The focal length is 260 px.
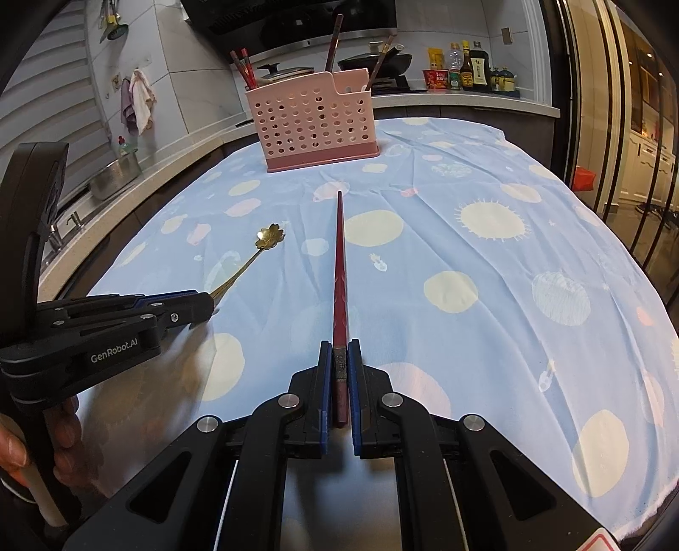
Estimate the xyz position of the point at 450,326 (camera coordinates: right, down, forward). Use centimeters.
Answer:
(5.9, 2.2, 13.3)

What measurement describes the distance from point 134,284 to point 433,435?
0.315m

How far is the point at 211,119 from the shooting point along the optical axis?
92.5cm

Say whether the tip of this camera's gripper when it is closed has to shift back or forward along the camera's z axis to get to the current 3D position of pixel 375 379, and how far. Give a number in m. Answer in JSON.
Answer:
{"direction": "back", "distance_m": 0.036}

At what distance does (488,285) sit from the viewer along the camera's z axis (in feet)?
0.482

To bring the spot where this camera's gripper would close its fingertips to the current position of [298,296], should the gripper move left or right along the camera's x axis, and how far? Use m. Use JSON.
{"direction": "left", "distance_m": 0.029}

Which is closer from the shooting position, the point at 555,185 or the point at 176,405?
the point at 176,405

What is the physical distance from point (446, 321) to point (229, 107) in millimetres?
1478

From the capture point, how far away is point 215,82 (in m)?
0.896

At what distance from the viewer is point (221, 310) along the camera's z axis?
0.569 ft

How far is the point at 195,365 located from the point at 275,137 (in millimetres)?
350

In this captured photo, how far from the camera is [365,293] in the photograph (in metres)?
0.163

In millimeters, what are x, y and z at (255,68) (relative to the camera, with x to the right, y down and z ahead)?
(-468, -1188, 1016)

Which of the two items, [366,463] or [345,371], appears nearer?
[366,463]

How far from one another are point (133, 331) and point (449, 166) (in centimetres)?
35.5

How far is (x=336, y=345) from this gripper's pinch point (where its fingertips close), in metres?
0.007

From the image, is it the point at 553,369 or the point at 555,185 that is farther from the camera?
the point at 555,185

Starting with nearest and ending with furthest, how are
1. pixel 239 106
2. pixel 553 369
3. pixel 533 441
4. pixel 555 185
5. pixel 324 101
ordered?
1. pixel 533 441
2. pixel 553 369
3. pixel 555 185
4. pixel 324 101
5. pixel 239 106

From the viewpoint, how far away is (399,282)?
0.164 metres

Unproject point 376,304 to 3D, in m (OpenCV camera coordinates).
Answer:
(0.021, 0.012, 0.154)

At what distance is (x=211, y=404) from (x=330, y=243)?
0.478 ft

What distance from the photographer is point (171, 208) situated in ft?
1.268

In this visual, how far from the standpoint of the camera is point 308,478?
0.292 ft

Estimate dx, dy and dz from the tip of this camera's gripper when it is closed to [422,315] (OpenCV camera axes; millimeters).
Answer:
(45, -20, 13)

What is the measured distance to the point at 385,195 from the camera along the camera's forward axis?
25.5 cm

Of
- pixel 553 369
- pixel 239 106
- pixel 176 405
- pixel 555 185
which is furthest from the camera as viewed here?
pixel 239 106

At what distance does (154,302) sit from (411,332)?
151 millimetres
